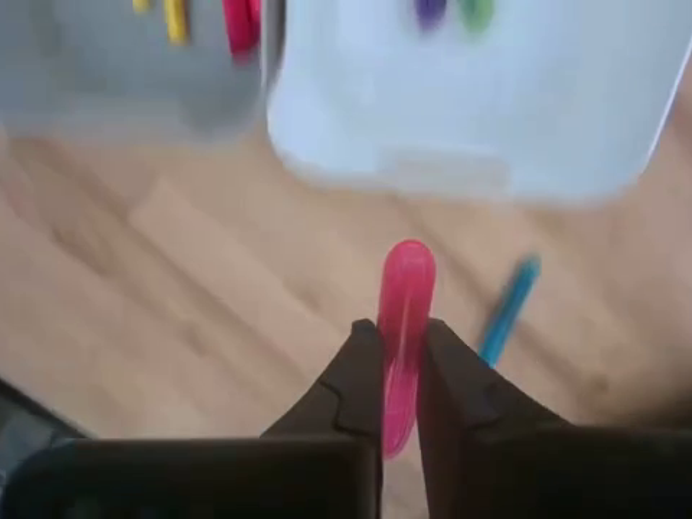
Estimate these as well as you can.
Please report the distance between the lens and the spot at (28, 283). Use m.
0.325
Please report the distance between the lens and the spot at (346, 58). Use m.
0.230
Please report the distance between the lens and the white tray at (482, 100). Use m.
0.232
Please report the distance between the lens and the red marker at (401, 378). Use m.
0.097
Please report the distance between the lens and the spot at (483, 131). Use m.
0.238
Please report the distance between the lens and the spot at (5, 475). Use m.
0.409
